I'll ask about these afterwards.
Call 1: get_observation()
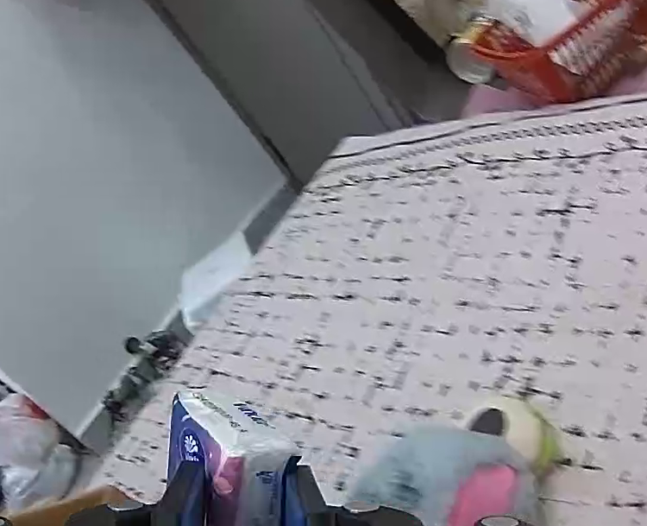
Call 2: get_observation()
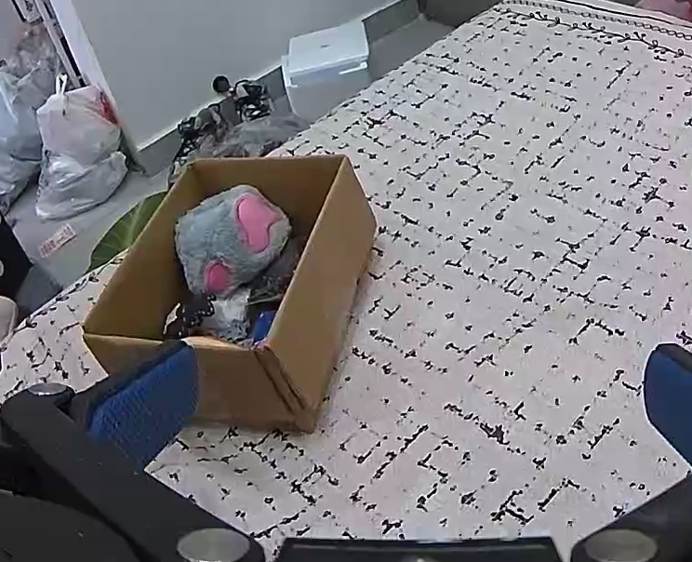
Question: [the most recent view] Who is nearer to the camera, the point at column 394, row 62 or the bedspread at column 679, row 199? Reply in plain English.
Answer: The bedspread at column 679, row 199 is nearer.

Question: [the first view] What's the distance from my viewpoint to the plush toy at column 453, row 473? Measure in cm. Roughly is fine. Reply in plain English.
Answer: It's roughly 26 cm from the lens.

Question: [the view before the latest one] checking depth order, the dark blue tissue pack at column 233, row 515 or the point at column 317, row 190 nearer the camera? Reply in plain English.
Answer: The dark blue tissue pack at column 233, row 515 is nearer the lens.

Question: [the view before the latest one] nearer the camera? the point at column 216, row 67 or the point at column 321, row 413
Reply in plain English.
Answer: The point at column 321, row 413 is in front.

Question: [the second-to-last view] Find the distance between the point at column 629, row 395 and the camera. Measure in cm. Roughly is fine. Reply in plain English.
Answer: The camera is 30 cm from the point at column 629, row 395.

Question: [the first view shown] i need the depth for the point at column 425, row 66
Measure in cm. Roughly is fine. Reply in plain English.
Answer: 77 cm or so.

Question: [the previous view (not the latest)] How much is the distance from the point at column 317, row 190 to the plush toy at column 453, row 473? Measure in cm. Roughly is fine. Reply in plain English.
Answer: My estimate is 45 cm.

